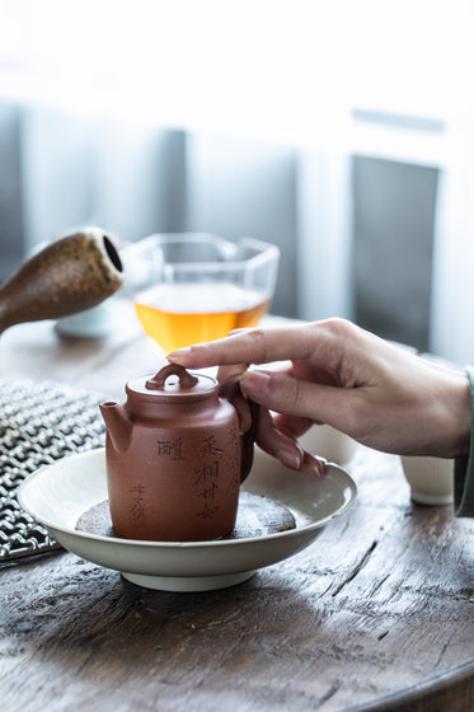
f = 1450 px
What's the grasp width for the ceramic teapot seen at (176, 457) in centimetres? 7.6 cm
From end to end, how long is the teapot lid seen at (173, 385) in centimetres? 4.8 cm
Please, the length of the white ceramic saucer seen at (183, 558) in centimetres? 17.3 cm
